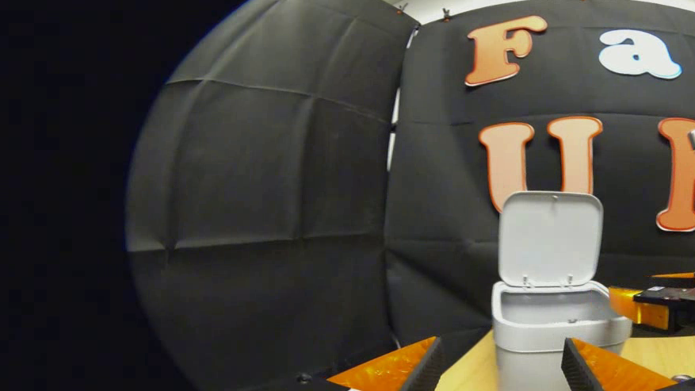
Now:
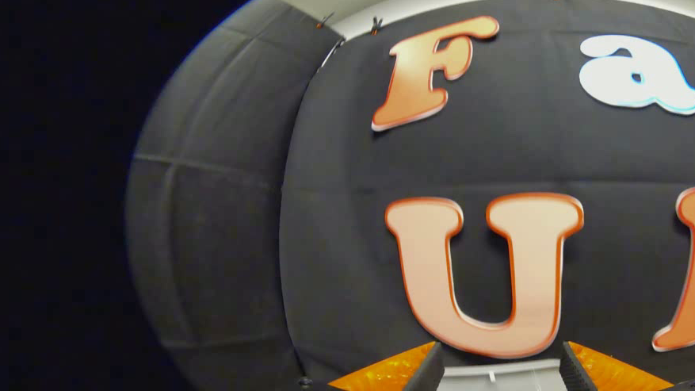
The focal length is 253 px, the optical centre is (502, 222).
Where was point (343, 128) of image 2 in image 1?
[440, 84]
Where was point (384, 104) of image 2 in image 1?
[473, 70]
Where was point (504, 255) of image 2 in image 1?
[557, 150]
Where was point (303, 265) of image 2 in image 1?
[405, 176]
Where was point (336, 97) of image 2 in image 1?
[425, 63]
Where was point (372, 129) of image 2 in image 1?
[465, 86]
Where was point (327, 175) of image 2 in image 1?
[428, 114]
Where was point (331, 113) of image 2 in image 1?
[423, 74]
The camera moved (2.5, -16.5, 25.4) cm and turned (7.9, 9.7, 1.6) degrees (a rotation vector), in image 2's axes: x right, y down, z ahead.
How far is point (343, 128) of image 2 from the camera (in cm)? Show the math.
In image 1: (440, 84)
Lens distortion: too large to triangulate
Depth ≈ 49.0 cm
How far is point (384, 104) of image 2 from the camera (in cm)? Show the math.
In image 1: (473, 70)
Lens distortion: too large to triangulate
Depth ≈ 46.8 cm
